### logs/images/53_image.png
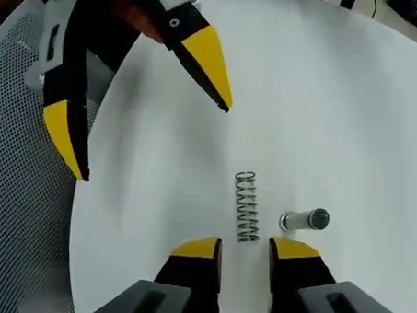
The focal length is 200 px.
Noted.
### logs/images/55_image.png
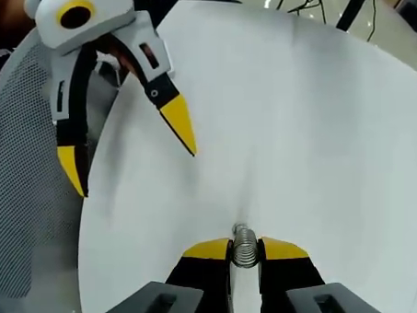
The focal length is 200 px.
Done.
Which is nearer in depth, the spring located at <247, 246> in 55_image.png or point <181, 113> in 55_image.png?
The spring located at <247, 246> in 55_image.png
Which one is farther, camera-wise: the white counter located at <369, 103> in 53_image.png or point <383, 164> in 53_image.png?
The white counter located at <369, 103> in 53_image.png
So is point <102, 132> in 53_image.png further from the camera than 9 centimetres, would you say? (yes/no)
Yes
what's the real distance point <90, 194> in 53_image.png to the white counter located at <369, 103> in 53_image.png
~31.8 centimetres
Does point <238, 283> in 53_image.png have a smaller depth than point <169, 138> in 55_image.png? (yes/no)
Yes
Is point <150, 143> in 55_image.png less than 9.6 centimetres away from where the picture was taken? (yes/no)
No
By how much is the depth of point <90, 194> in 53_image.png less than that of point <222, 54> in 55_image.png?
11.4 centimetres
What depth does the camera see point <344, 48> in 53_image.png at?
~20.5 centimetres
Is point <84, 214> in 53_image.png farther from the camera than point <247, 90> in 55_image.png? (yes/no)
No
